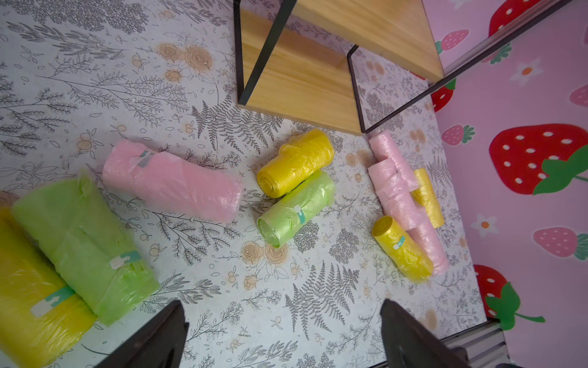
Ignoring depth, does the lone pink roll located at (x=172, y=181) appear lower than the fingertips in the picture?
No.
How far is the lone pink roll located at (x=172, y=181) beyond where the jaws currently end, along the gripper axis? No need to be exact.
Something like 14 centimetres.
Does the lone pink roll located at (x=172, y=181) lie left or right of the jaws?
It's left for the lone pink roll located at (x=172, y=181).
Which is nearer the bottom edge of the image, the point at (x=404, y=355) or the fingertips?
The point at (x=404, y=355) is nearer the bottom of the image than the fingertips.
